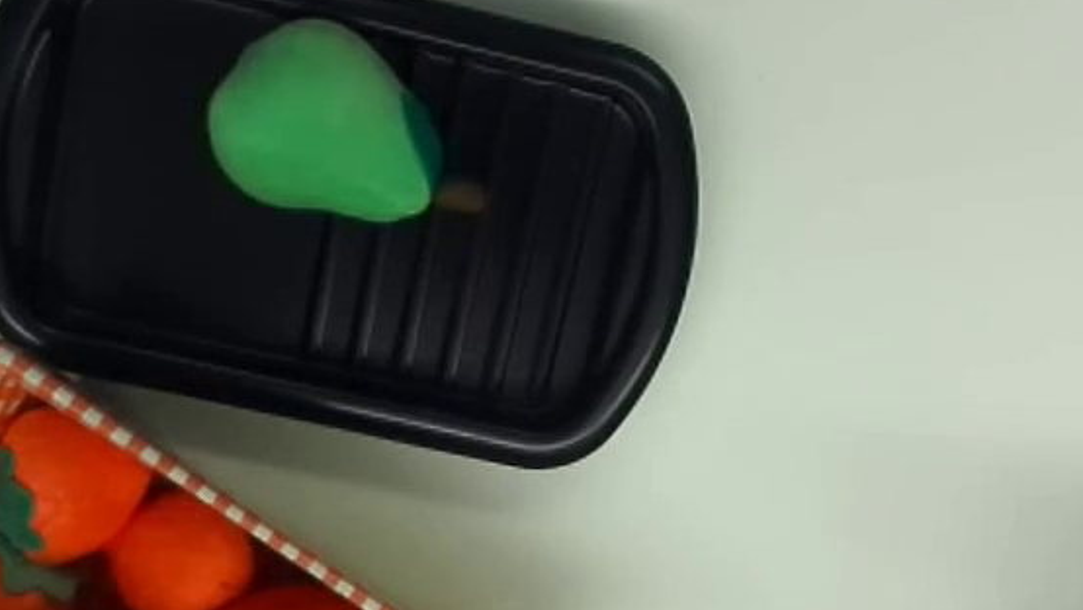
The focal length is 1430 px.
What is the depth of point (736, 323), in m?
0.550
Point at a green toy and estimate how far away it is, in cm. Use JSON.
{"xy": [319, 124], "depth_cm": 47.3}
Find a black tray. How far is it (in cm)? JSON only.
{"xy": [563, 358], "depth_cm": 53.6}
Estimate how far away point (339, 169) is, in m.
0.481
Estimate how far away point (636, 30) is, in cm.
52.2
